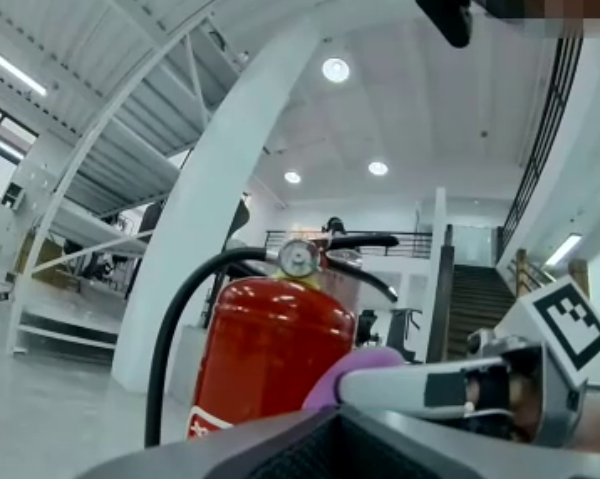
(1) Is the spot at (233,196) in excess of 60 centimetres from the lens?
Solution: Yes
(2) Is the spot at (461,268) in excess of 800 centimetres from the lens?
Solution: No
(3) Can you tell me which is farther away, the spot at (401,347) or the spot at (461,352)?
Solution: The spot at (401,347), I'd say.
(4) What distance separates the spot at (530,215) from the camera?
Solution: Looks like 308 centimetres.
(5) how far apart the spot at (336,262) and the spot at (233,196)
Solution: roughly 113 centimetres
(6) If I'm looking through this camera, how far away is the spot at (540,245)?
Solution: That's 330 centimetres.
